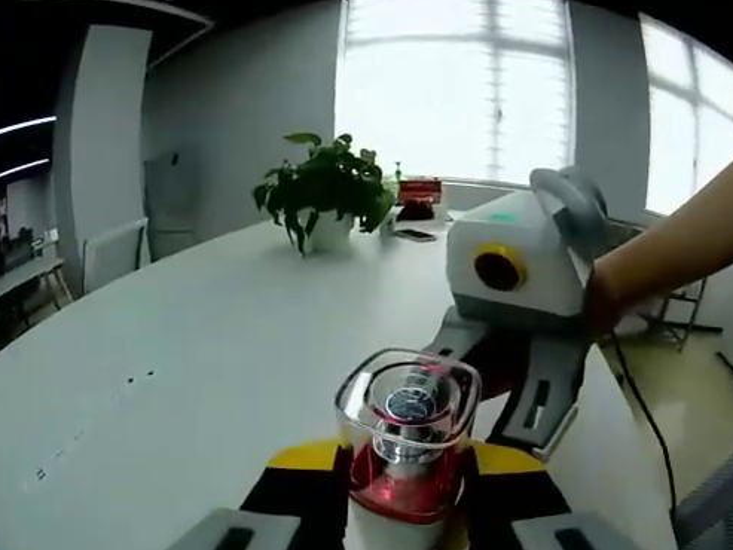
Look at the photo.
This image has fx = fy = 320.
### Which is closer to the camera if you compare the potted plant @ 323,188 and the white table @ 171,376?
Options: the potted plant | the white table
the white table

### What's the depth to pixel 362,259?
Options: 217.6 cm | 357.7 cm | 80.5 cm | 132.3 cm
80.5 cm

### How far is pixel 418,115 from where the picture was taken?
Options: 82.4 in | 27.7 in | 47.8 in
82.4 in

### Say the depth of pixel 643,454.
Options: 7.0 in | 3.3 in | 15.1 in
7.0 in

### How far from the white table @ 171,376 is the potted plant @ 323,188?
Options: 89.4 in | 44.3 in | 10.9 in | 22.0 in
22.0 in

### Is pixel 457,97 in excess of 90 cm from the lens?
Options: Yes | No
Yes

